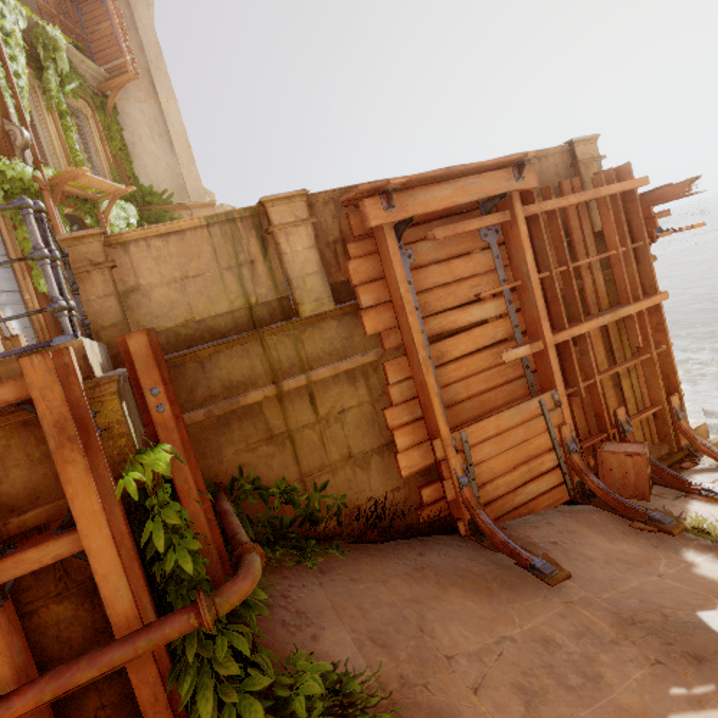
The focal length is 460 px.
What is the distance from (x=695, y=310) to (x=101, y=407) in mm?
39895

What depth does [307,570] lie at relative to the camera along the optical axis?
5.06 metres

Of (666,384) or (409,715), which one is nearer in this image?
(409,715)

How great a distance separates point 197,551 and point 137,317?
2856 mm

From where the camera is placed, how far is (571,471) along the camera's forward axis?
6818 millimetres

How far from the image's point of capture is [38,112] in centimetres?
1191

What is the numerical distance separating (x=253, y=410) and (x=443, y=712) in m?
3.29

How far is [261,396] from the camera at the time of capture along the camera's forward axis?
5279 mm

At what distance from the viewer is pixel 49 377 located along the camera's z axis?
8.64ft

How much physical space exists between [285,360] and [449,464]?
2.44 meters

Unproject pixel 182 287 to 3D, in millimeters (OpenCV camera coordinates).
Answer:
(-2031, -824, 5099)

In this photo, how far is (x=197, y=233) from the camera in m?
5.17

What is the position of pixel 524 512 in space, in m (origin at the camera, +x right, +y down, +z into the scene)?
(2.23, 2.09, 6.53)

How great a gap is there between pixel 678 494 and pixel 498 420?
9.14 ft

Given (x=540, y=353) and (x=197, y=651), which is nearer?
(x=197, y=651)

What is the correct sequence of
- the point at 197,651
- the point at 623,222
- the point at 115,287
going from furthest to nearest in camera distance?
the point at 623,222, the point at 115,287, the point at 197,651

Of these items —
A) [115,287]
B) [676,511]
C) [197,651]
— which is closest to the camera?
[197,651]

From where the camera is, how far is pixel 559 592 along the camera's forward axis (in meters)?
4.81

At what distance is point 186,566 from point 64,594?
2.81ft

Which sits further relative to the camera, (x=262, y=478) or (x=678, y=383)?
(x=678, y=383)

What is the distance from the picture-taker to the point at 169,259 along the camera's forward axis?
5.03 meters

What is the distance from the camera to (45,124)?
12.0 metres

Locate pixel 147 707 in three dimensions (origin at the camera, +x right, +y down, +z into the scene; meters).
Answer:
(-1.35, 2.20, 2.89)
